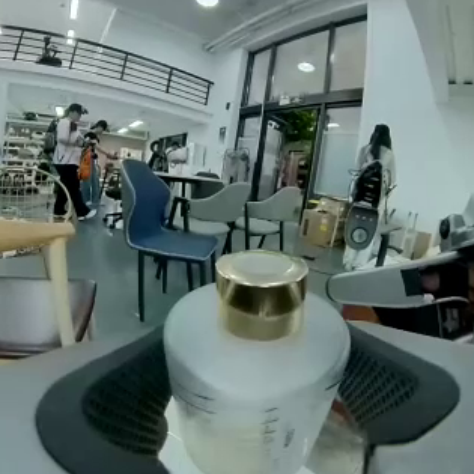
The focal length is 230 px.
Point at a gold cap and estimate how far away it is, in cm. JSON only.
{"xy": [261, 292], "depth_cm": 5.7}
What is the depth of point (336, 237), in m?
3.312
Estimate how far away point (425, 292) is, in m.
0.137
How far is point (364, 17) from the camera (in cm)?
345.3
